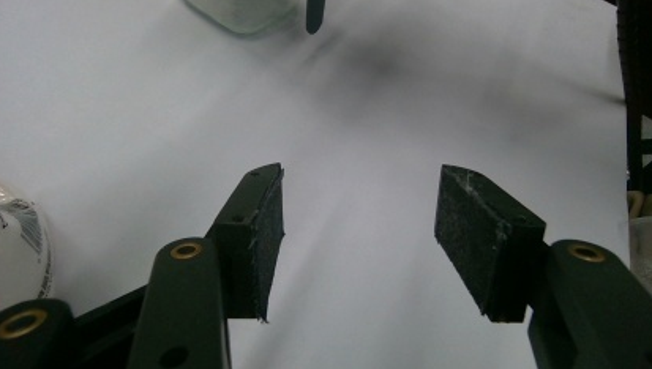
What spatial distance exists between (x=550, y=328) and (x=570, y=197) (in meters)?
0.21

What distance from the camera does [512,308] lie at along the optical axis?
0.08 m

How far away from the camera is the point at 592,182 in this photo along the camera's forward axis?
0.24 metres

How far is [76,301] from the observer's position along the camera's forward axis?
143mm

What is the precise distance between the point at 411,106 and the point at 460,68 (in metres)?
0.07

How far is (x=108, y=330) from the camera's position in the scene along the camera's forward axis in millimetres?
64

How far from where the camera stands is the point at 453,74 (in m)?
0.27

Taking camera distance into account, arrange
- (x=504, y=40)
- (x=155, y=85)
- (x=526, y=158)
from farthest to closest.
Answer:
(x=504, y=40), (x=526, y=158), (x=155, y=85)

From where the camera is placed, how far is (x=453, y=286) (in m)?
0.18

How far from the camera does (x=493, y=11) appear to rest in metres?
0.32

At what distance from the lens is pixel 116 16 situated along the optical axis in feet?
0.74

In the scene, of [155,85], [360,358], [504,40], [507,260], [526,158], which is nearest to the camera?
[507,260]

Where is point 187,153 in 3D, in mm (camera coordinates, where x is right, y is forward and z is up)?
(-76, 187, 17)

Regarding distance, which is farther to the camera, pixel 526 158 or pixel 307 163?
pixel 526 158

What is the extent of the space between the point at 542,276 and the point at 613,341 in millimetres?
22

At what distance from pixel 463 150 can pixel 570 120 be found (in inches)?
4.44

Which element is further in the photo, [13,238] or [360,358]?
[360,358]

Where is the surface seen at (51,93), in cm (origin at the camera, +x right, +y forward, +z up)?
(-15.1, 18.7, 5.0)

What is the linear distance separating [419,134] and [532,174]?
85 mm

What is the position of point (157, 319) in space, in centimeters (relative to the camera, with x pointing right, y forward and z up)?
(-2.7, 5.3, -2.1)

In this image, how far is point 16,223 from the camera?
0.10 m

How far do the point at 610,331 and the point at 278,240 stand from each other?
0.08 m

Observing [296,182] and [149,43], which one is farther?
[149,43]
